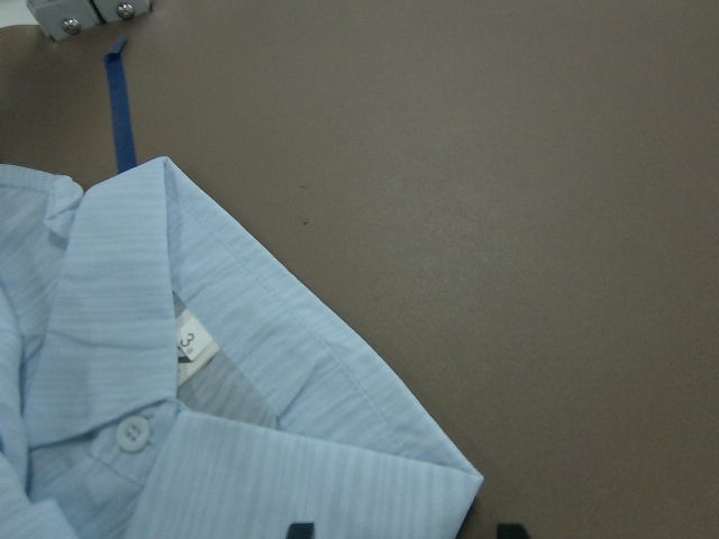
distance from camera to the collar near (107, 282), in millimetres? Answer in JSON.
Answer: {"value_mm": 222}
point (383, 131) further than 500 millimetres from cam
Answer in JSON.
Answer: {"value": false}
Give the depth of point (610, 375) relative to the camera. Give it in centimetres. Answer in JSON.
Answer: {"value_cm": 18.6}
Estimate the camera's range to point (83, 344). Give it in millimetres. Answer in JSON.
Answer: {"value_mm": 210}
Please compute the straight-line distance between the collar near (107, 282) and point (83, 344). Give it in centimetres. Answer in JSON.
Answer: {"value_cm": 2.7}
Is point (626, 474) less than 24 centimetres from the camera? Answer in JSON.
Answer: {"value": true}
